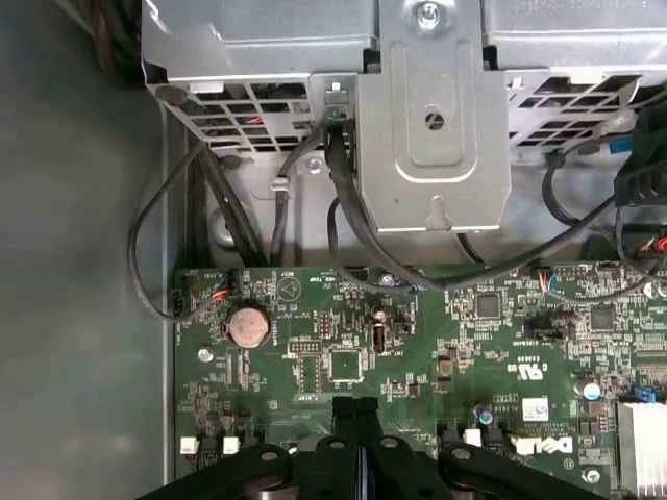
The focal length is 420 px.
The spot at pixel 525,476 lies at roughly 3.8 in from the camera.
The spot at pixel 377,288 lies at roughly 8.3 in from the camera.
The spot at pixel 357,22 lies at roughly 5.4 in from the camera.
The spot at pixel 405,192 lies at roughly 5.2 in from the camera.
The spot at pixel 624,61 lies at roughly 5.4 in from the camera.
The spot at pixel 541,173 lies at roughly 9.0 in from the camera.
